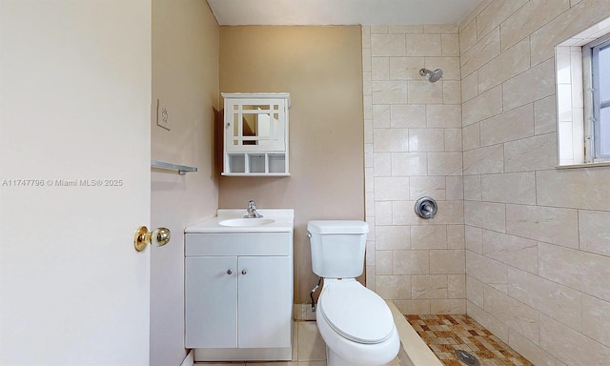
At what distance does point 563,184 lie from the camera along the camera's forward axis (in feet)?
3.86

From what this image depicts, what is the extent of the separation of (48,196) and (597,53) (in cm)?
211

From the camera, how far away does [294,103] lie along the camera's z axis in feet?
6.13

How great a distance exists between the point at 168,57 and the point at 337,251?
4.63 ft

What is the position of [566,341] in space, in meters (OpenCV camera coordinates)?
(1.26, 0.76, 1.16)

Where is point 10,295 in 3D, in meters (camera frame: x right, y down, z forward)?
(-0.39, 0.15, 0.32)

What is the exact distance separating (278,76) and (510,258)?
1977mm

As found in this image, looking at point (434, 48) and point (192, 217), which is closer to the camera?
point (192, 217)

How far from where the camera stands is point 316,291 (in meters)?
1.84

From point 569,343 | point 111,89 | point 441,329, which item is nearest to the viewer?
point 111,89

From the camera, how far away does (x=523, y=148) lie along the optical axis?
1.38 meters

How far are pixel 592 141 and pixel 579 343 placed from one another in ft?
3.14

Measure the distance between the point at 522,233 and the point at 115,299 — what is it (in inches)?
73.4

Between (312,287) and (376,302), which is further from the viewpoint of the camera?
(312,287)

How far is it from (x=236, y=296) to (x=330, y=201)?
3.06 ft

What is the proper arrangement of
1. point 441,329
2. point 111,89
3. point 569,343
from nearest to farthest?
point 111,89 → point 569,343 → point 441,329

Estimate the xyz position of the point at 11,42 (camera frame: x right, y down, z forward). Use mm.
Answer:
(-389, -187, 320)

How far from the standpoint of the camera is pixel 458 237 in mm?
1854

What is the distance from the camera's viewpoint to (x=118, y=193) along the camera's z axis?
21.0 inches

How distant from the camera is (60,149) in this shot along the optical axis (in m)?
0.40

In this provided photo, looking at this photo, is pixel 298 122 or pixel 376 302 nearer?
pixel 376 302

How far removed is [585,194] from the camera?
1.09 meters

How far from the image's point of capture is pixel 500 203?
1529mm
